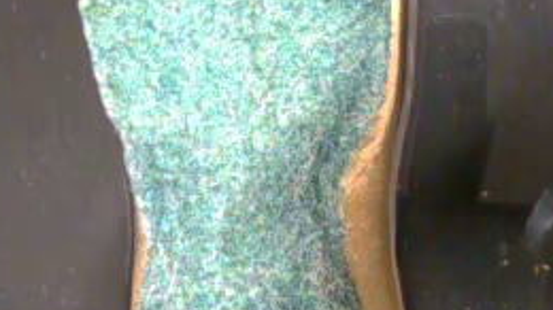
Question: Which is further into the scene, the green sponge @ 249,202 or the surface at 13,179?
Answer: surface at 13,179

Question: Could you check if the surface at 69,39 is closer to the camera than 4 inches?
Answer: No

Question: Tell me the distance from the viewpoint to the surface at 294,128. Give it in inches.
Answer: 4.6

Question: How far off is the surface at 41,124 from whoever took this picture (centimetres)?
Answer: 15.1

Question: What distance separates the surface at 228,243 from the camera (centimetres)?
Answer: 12.1

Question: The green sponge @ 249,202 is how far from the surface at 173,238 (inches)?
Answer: 0.6

